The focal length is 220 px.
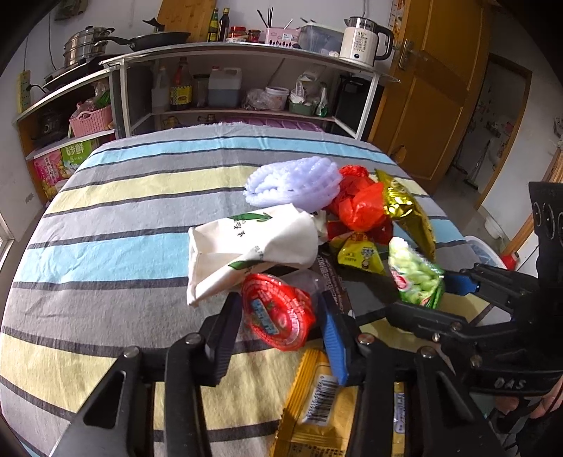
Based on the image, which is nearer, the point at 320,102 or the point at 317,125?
the point at 320,102

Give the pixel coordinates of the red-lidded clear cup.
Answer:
(278, 316)

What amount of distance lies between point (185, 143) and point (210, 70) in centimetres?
91.6

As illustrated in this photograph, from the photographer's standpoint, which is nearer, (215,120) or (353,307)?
(353,307)

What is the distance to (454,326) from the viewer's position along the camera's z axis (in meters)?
0.079

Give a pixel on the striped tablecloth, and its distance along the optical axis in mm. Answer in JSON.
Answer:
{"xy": [106, 218], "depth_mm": 166}

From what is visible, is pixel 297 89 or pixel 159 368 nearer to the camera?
pixel 159 368

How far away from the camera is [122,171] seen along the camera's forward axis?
0.732 ft

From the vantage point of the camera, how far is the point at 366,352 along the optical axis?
0.069m

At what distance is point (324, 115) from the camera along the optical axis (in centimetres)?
102.6

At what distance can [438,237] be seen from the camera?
0.228m

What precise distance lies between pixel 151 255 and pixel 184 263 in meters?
0.030

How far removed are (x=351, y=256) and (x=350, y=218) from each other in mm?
32

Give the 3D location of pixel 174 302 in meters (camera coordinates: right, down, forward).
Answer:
(-0.069, 0.041, 0.128)

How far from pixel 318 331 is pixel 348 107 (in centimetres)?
121.1

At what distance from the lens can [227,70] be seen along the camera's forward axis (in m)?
0.782

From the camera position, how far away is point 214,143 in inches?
11.57

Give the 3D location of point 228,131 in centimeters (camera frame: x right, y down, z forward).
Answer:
(-8.6, -18.8, 32.9)

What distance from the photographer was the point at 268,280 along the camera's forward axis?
0.102 meters
